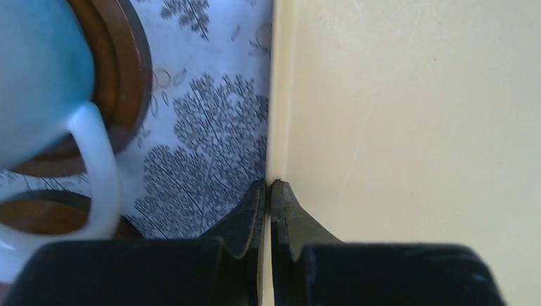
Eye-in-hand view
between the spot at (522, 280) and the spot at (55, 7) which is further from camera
spot at (522, 280)

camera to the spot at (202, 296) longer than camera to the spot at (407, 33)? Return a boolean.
False

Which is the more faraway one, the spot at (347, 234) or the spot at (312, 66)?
spot at (347, 234)

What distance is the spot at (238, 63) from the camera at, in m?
0.138

